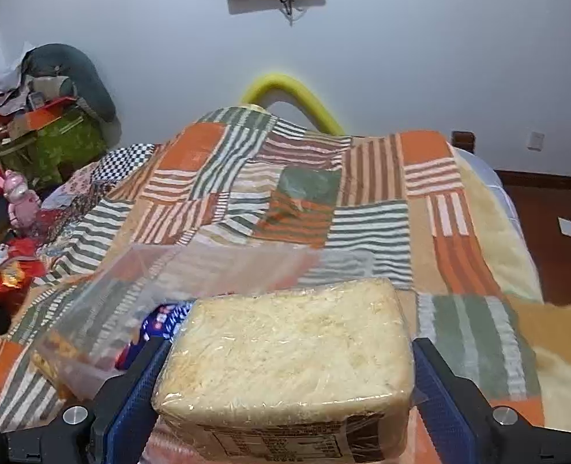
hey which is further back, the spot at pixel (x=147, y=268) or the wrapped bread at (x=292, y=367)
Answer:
The spot at pixel (x=147, y=268).
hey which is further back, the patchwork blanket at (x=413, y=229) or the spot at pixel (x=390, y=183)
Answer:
The spot at pixel (x=390, y=183).
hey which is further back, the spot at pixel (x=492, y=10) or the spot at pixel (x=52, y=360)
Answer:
The spot at pixel (x=492, y=10).
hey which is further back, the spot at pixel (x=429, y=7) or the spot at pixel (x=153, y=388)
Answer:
The spot at pixel (x=429, y=7).
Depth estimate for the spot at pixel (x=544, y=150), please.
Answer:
1410 mm.
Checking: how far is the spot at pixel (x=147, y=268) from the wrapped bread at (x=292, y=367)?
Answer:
409 mm.
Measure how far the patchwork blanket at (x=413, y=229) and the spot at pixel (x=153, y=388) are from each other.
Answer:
468 mm.
